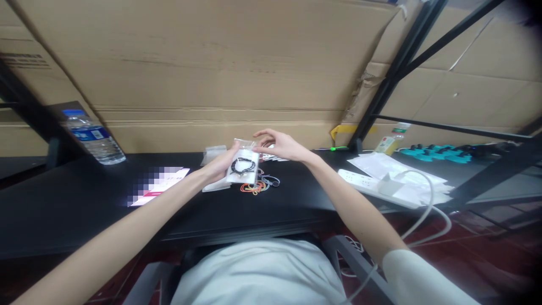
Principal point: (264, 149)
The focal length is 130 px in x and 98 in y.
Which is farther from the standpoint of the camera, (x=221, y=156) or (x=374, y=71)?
(x=374, y=71)

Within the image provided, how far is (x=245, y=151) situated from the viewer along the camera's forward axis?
32.6 cm

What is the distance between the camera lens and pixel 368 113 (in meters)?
0.55

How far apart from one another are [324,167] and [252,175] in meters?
0.16

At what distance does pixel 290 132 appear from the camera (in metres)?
0.57

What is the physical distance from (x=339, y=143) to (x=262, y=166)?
1.398 ft

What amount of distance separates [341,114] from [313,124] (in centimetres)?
13.7

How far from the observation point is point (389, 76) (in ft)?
1.49

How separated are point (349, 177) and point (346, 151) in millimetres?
310

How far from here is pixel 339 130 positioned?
592 millimetres

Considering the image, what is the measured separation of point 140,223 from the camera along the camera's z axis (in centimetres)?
20.7

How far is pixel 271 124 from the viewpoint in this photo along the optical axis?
1.771ft

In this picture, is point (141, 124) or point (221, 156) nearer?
point (221, 156)

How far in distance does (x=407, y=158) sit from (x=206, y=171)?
2.978ft

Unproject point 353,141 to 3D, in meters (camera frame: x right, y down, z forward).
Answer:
(0.431, -0.052, 0.628)

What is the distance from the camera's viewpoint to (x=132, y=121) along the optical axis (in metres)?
0.49

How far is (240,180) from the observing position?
0.31 metres

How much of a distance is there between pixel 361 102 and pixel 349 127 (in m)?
0.14

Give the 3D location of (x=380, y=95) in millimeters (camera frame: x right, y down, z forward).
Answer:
(441, -269, 493)

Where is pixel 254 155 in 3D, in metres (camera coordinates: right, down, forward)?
(-0.023, 0.020, 0.325)
